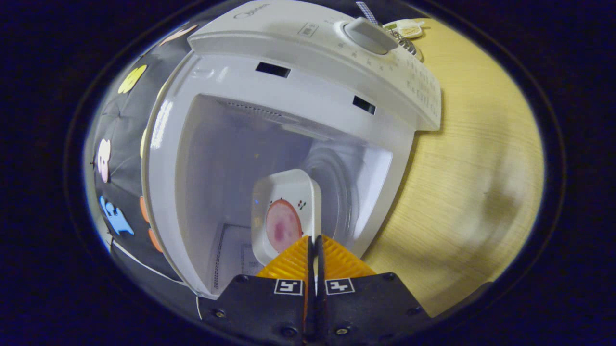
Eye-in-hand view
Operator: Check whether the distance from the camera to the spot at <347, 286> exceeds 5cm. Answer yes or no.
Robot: Yes
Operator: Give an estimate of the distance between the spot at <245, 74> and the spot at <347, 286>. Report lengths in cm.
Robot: Close to 18.6cm.
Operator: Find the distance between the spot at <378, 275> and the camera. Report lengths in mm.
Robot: It's roughly 69mm from the lens.
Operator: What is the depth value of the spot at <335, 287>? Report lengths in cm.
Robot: Roughly 6.5cm.
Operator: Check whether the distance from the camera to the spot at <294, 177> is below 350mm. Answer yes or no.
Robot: Yes
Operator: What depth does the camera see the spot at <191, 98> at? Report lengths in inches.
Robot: Estimated at 3.5in.
